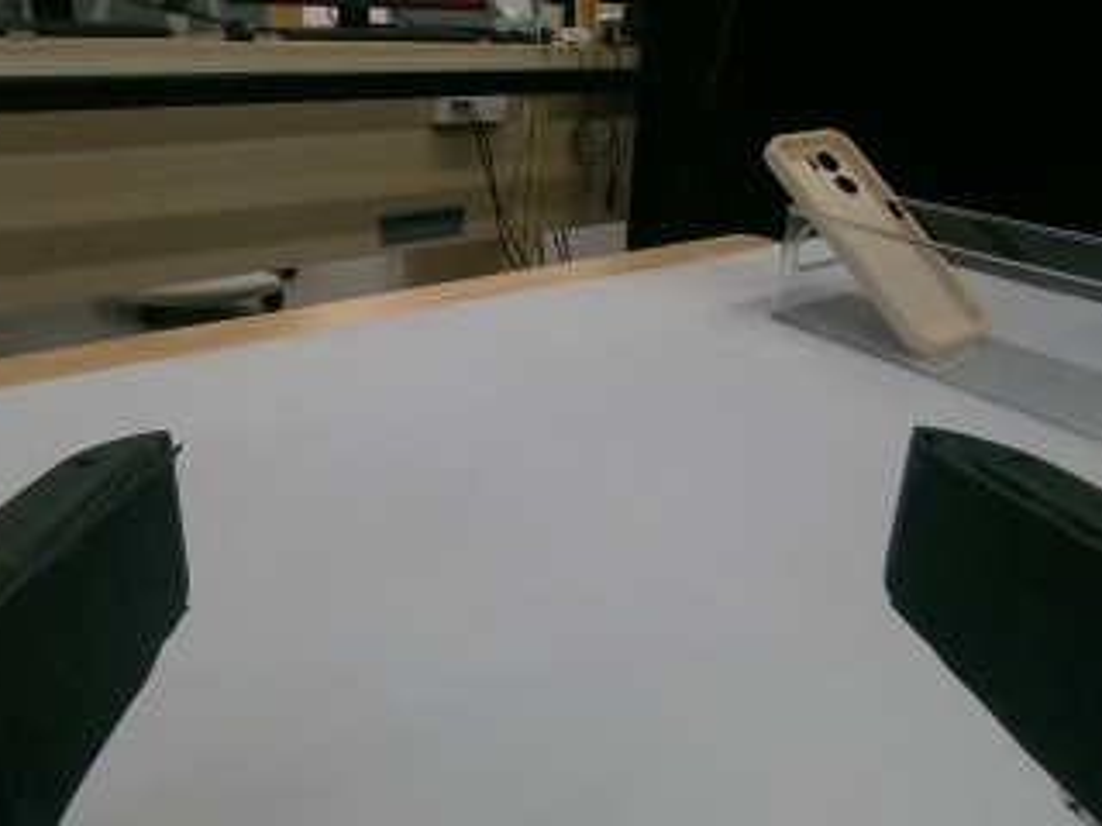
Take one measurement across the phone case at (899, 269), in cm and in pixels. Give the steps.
True size ≈ 17.5 cm
Edge pixels: (793, 136), (961, 346)
Apparent size = √((961 − 793)² + (346 − 136)²) = 269 px
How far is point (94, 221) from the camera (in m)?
1.318
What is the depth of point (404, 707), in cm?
21.1
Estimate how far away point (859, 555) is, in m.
0.277
